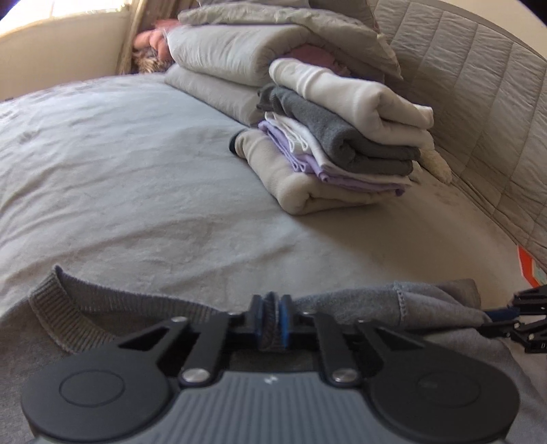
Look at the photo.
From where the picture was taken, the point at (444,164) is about 53.0cm away.
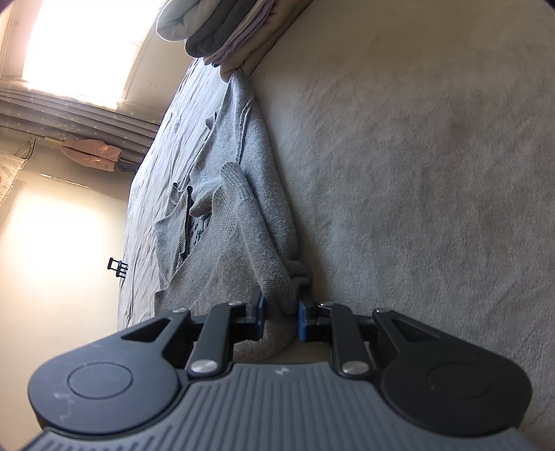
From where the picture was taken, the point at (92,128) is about 191.0cm away.
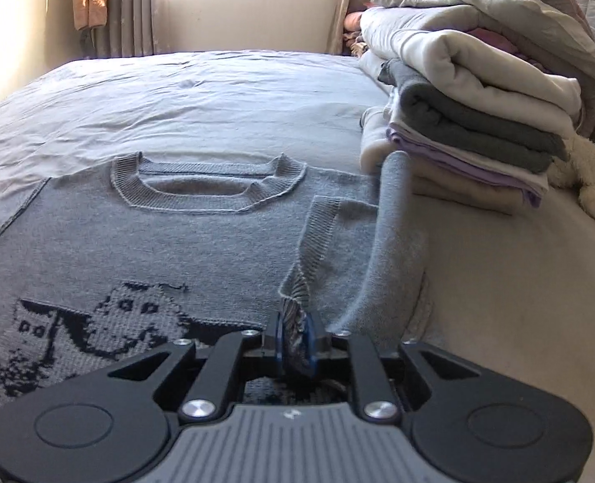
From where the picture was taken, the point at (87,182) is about 24.9cm away.
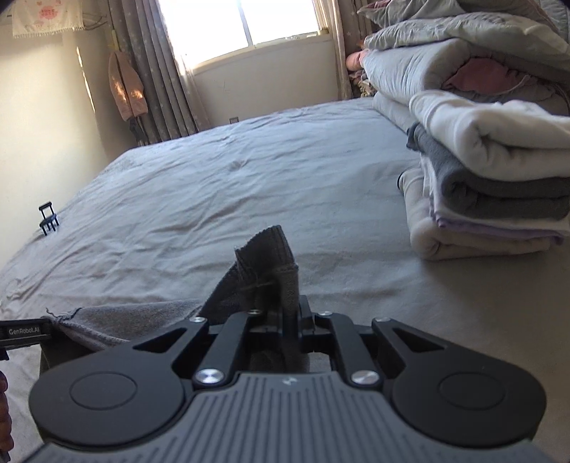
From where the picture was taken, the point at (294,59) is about 182.4cm away.
